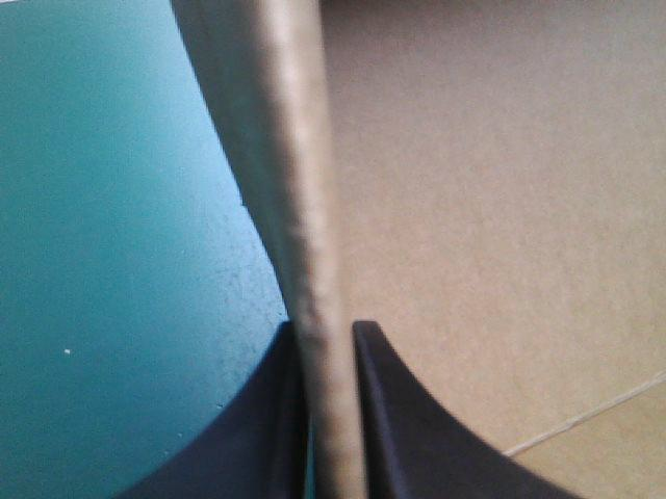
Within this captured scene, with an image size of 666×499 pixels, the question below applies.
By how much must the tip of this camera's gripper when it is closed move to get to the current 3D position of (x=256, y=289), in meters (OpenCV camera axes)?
(-0.055, 0.017, 0.258)

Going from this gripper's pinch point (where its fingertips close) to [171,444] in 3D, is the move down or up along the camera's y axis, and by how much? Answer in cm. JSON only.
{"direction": "down", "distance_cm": 11.2}

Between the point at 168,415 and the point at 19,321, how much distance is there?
122mm

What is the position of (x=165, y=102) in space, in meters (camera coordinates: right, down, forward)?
(-0.135, -0.101, 0.430)

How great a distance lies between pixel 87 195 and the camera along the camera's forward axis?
0.394 m

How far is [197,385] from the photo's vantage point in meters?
0.350

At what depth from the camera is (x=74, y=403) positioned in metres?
0.339

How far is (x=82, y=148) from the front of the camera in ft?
1.341

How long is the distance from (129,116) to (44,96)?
0.229ft

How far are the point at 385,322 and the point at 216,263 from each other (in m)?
0.223

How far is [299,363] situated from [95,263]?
32.4 centimetres

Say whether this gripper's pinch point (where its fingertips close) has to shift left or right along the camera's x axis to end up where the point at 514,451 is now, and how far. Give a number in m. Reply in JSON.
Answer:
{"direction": "right", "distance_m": 0.069}

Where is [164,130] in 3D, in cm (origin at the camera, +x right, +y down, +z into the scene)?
(-13.3, -7.6, 42.1)

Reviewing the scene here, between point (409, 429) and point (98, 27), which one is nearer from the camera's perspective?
point (409, 429)

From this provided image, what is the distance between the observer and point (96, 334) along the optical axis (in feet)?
1.170

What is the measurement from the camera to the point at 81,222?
0.386 m

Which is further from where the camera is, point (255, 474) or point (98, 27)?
point (98, 27)

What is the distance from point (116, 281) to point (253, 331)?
0.105 meters

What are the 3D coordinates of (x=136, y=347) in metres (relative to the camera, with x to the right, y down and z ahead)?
(-0.132, 0.085, 0.355)

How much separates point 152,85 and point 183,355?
0.740 feet

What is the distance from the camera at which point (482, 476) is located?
61mm

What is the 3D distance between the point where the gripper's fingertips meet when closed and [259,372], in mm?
31

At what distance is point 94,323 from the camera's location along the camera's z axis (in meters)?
0.359

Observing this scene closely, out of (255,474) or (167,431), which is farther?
(167,431)

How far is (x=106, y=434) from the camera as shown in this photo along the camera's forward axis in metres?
0.334
